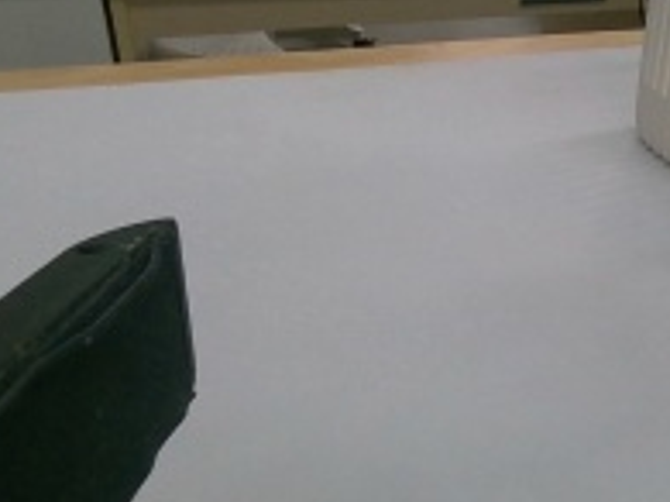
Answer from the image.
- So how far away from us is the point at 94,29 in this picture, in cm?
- 135 centimeters
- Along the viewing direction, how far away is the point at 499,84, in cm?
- 40 centimeters
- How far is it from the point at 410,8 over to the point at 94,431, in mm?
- 1510 millimeters
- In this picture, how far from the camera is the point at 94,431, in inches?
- 3 inches
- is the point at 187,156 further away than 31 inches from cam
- Nope
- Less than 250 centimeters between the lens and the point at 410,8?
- Yep
